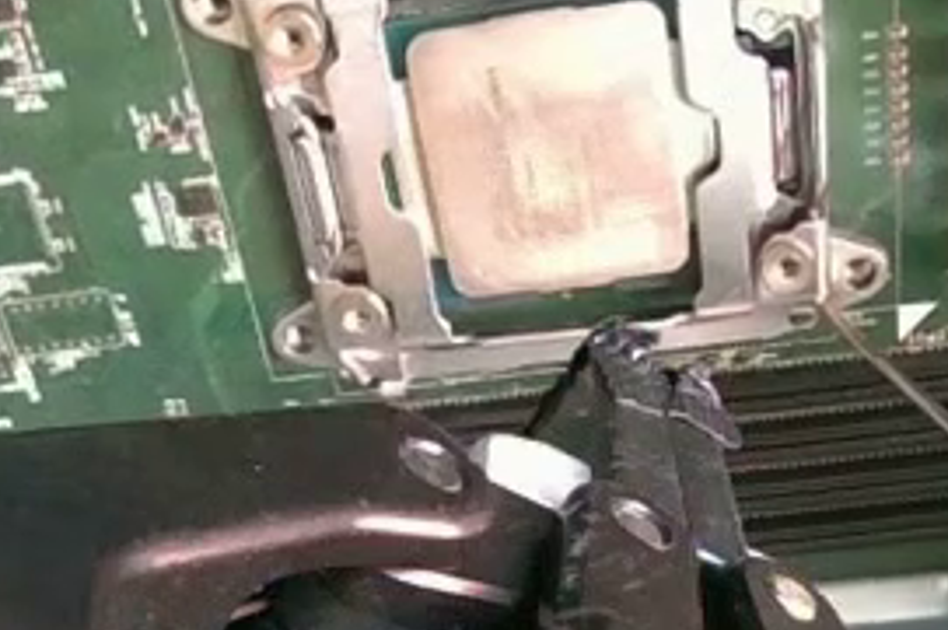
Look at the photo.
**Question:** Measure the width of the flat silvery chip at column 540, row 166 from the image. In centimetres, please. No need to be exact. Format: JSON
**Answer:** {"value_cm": 4}

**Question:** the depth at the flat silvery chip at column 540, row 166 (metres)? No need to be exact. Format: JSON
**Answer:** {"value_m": 0.21}

